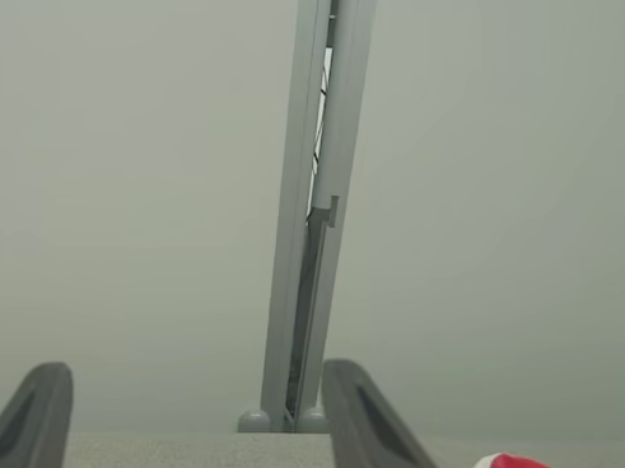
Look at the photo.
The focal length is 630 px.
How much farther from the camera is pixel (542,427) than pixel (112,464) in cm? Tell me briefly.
It's 42.1 cm farther away.
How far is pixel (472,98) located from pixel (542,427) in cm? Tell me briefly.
Around 40.9 cm.
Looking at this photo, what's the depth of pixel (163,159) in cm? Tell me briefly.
About 64.2 cm from the camera.
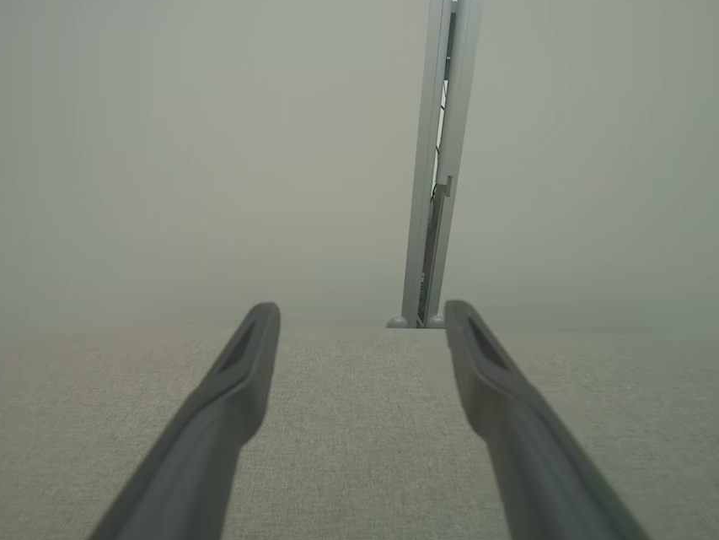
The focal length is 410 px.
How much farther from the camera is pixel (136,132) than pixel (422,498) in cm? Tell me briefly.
It's 37.7 cm farther away.
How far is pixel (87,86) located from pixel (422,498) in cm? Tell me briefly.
Around 69.3 cm.
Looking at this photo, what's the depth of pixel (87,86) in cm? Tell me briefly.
About 60.3 cm from the camera.
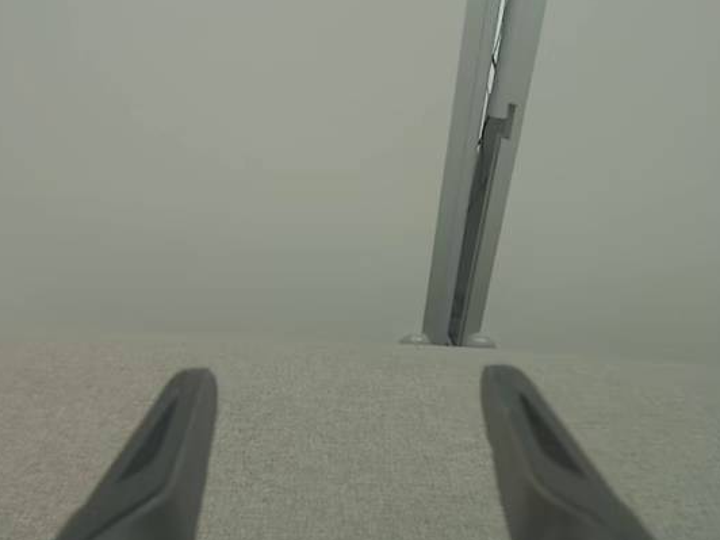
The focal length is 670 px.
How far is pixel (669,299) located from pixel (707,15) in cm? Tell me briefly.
Around 30.0 cm.
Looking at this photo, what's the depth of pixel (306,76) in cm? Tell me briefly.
About 65.4 cm from the camera.
